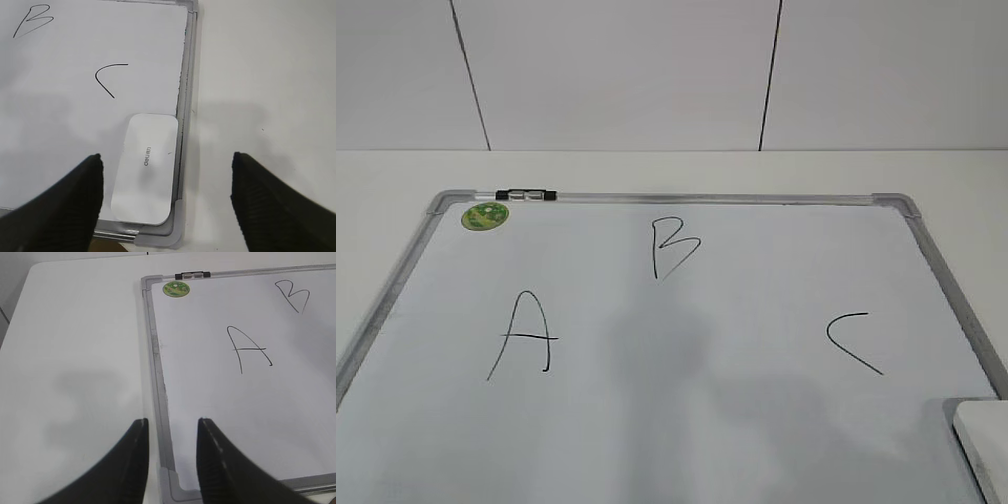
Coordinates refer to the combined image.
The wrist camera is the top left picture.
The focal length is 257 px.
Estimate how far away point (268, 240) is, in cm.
8.5
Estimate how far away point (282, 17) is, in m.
0.497
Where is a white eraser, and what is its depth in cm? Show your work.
Location: (145, 168)
Endpoints: (138, 222), (150, 114)
Apparent span = sqrt((150 - 138)^2 + (222 - 114)^2) = 109 px
Actual span: about 12.7 cm
Depth = focal length * actual span / apparent span = 257 * 12.7 / 109 = 29.9 cm
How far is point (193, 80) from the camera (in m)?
0.402
